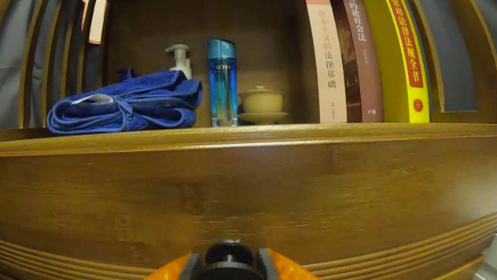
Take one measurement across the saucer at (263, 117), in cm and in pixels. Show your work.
Actual size ≈ 8.2 cm
Opposite edges: (238, 118), (284, 117)
Size in the image = √((284 − 238)² + (118 − 117)²) = 46 px
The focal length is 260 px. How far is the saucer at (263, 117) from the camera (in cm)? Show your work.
Depth = focal length × actual size ÷ size in the image = 260 × 8.2 ÷ 46 = 46.3 cm
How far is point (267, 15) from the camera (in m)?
0.489
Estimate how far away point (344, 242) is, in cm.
15.6
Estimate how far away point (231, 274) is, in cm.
11.9
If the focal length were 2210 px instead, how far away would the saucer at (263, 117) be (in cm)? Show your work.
Depth = focal length × actual size ÷ size in the image = 2210 × 8.2 ÷ 46 = 394.0 cm
